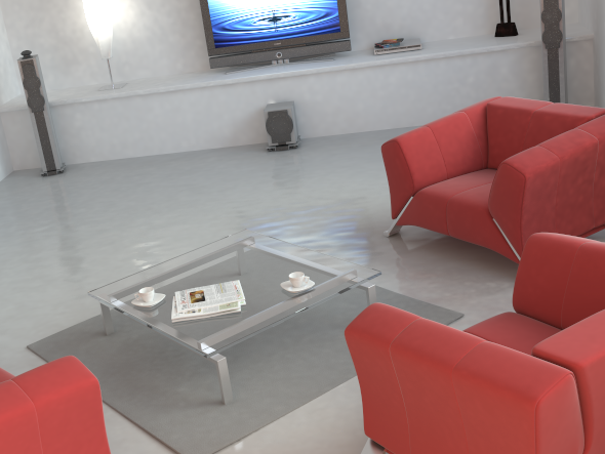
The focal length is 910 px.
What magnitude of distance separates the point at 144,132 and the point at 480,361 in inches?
246

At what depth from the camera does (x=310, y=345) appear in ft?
15.1

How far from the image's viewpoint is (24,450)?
3113 mm

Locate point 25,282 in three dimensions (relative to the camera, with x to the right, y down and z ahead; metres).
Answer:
(-1.85, 0.37, 5.96)

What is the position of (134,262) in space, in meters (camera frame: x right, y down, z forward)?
(-1.13, 0.24, 6.05)

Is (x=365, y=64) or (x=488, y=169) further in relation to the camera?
(x=365, y=64)

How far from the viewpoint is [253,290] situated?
464cm

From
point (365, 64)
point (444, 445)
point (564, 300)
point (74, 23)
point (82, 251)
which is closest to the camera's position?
point (444, 445)

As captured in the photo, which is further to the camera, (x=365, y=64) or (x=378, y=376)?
(x=365, y=64)

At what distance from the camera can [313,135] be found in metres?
8.52

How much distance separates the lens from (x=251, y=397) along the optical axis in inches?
166

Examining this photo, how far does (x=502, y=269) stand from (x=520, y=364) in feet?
8.08

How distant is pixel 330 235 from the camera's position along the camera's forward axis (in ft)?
19.9

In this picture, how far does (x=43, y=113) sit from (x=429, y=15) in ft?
12.2

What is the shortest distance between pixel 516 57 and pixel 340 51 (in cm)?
159

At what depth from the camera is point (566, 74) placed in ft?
25.8

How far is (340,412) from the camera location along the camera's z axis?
13.2ft

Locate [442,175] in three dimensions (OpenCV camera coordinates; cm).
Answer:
(85, -31, 563)

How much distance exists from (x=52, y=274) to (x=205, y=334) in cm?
220

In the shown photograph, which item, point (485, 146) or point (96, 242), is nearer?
point (485, 146)

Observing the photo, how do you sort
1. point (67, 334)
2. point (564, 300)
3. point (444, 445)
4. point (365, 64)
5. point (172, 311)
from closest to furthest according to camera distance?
point (444, 445) < point (564, 300) < point (172, 311) < point (67, 334) < point (365, 64)

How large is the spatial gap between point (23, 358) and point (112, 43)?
4.81 m

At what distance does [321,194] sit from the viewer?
6.91 meters
